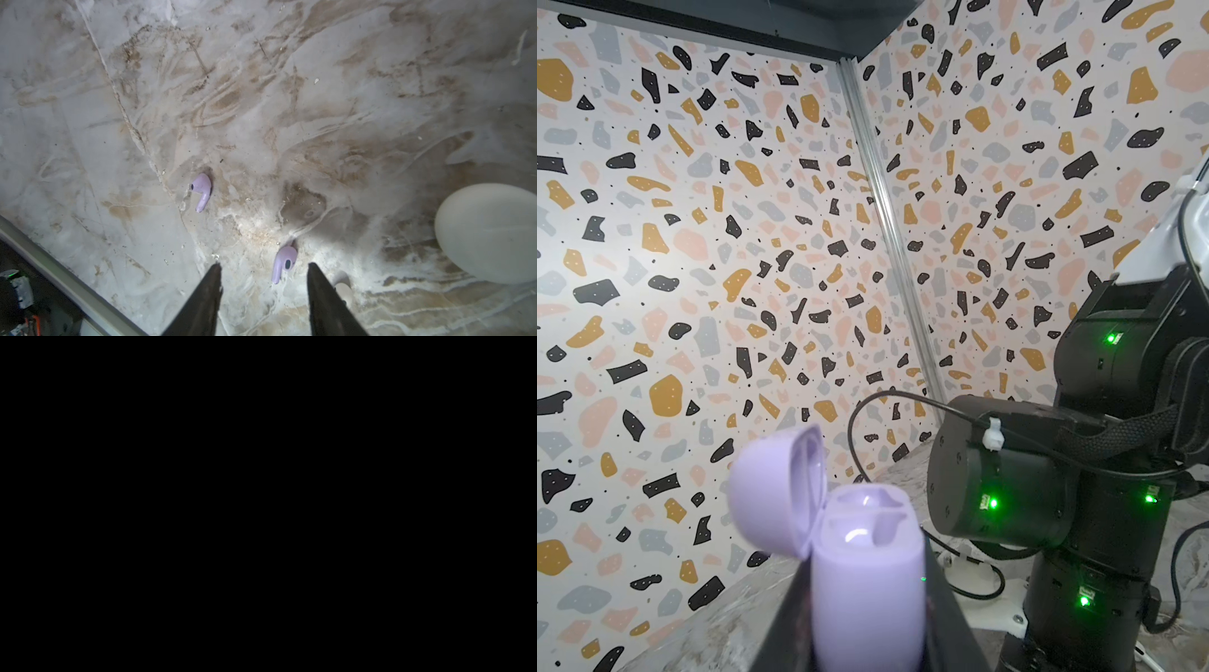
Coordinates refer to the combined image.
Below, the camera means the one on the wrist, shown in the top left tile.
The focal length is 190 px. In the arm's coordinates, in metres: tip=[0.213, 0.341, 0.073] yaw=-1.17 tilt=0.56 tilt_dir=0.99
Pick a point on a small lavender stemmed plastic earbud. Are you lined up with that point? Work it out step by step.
Small lavender stemmed plastic earbud: pixel (284, 263)
Spot straight below the gripper: (286, 234)
Error right in the picture ≈ -0.001 m
Error up in the picture ≈ -0.019 m
Picture right, in the arm's axes = (cos(yaw), sin(yaw)) = (cos(-1.17), sin(-1.17)) = (0.390, -0.921)
Picture up, in the arm's axes = (-sin(yaw), cos(yaw)) = (0.921, 0.390)
Move = error right * picture right + error up * picture up = -0.001 * (0.390, -0.921) + (-0.019) * (0.921, 0.390) = (-0.018, -0.006) m
New position = tip + move = (0.213, 0.341) + (-0.018, -0.006) = (0.195, 0.335) m
Distance to move = sqrt((-0.018)^2 + (-0.006)^2) = 0.019 m
Lined up (within 0.02 m)? 0.019 < 0.02, so yes
